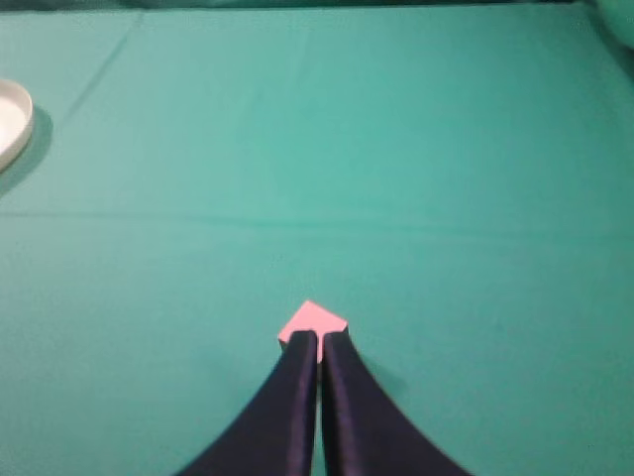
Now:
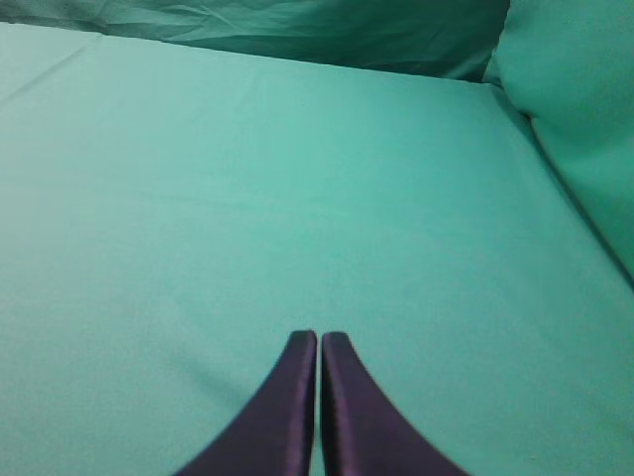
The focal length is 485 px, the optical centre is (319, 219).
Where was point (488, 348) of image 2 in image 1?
[601, 371]
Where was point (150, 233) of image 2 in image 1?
[245, 234]
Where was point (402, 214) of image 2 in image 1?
[510, 195]
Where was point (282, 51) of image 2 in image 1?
out of view
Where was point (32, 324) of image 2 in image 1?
[157, 343]
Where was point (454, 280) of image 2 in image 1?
[567, 284]
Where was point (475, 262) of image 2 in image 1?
[594, 258]
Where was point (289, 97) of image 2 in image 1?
[376, 26]
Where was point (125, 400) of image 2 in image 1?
hidden
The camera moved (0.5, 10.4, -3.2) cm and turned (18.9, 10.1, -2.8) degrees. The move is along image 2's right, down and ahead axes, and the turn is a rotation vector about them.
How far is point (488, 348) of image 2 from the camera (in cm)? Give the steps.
Same point in image 1: (601, 371)
Lens distortion: small
Without the rotation = (601, 371) rotated by (-18.9, -10.1, 2.8) degrees = (521, 565)
Shift in y = 565 − 348 = 217 px
Pixels from centre = 565 − 219 = 346 px
Depth = (focal length × move down − pixels from centre × move ahead) / shift = (485 × 10.4 − 346 × (-3.2)) / 217 = (5044 − (-1107.2)) / 217 = 6151.2 / 217 = 28.3 cm
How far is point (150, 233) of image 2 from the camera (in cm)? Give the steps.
Same point in image 1: (245, 234)
Lens distortion: small
Without the rotation = (245, 234) rotated by (-18.9, -10.1, 2.8) degrees = (140, 401)
Shift in y = 401 − 233 = 168 px
Pixels from centre = 401 − 219 = 182 px
Depth = (focal length × move down − pixels from centre × move ahead) / shift = (485 × 10.4 − 182 × (-3.2)) / 168 = (5044 − (-582.4)) / 168 = 5626.4 / 168 = 33.5 cm
